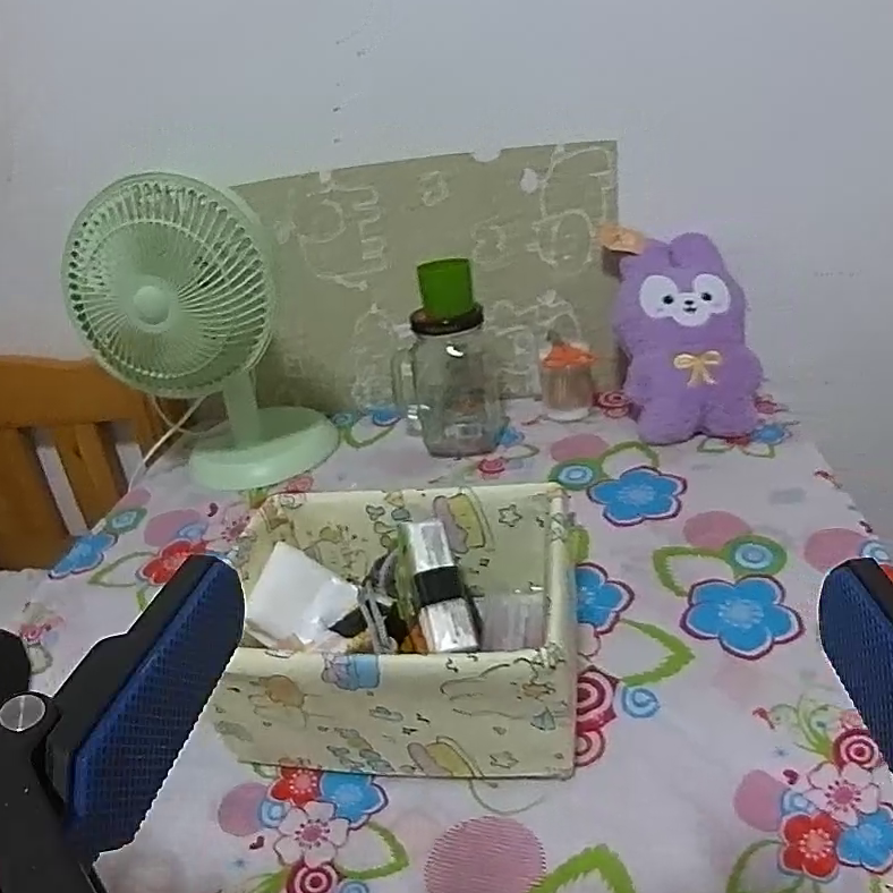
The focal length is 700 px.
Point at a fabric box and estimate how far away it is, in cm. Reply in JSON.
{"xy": [468, 715], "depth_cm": 29.6}
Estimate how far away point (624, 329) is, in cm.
69.9
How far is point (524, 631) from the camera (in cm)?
40.3
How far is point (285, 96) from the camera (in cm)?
69.6
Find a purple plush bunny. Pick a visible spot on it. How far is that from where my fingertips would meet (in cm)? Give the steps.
Where the fingertips would meet: pixel (535, 556), depth ~ 12.9 cm
Purple plush bunny: pixel (677, 316), depth ~ 66.6 cm
Ahead = object depth - fingertip depth = 66.6 - 12.9 = 53.7 cm
Right of the fingertips ~ 14.2 cm
Down from the fingertips ~ -8.2 cm
Straight-line distance = sqrt(ahead**2 + right**2 + down**2) = sqrt(53.7**2 + 14.2**2 + (-8.2)**2) = 56.1 cm
